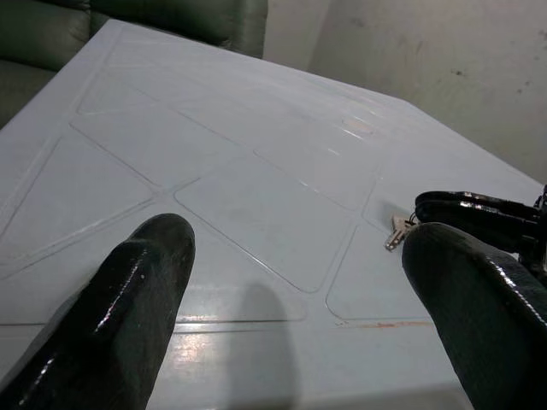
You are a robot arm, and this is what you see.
In the real scene, the surface at (256, 295) and the surface at (197, 333) are separated by 0.036 metres, point to point.
Depth comparison of the surface at (35, 129) and the surface at (463, 256): the farther is the surface at (35, 129).
The camera's distance to the surface at (159, 231) comes out to 0.086 metres.
Looking at the surface at (306, 108) and the surface at (256, 295), the one further back is the surface at (306, 108).
Seen from the camera, the surface at (197, 333) lies at a depth of 0.133 metres.
The real-world distance between the surface at (159, 231) and the surface at (463, 256) is approximately 0.072 metres.
From where the picture was taken, the surface at (216, 333) is about 0.136 metres away.
The vector from the surface at (216, 333) to the surface at (306, 108) has a length of 0.446 metres.
